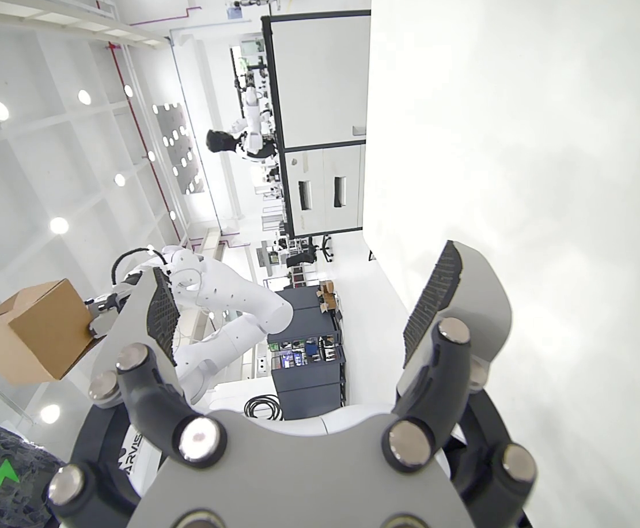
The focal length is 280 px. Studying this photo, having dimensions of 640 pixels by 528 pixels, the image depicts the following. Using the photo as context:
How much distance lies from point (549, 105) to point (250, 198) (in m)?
5.993

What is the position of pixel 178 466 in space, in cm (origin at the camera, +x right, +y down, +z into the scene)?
(-2.9, 4.1, 5.5)

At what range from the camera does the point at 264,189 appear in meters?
5.724

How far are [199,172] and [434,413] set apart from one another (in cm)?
662.5

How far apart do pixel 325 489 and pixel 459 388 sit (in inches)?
1.55

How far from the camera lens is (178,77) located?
16.482 ft

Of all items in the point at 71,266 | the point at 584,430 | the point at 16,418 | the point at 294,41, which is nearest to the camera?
the point at 584,430

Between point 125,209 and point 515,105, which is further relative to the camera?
point 125,209

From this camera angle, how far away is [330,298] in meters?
4.216

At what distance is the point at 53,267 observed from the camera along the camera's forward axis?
3342 mm

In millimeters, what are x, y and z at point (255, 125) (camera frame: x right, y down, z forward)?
(-429, -897, 1750)

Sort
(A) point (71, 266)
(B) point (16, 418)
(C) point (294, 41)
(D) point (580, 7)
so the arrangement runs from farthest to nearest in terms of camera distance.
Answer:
1. (A) point (71, 266)
2. (B) point (16, 418)
3. (C) point (294, 41)
4. (D) point (580, 7)

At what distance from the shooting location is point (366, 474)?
0.177ft

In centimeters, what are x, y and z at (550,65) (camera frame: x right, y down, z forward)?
(19.1, -16.4, 20.9)

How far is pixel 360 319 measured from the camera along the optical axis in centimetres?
335.5

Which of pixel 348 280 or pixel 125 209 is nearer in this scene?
pixel 348 280

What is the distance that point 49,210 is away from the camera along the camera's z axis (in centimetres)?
329.8

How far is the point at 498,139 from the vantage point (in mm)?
284

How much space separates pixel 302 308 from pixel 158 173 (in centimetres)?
426.2

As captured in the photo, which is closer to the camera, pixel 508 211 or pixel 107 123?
pixel 508 211

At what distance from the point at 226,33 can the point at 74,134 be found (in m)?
3.102

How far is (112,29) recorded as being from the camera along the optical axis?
3.763 m

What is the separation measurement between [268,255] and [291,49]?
4963 mm
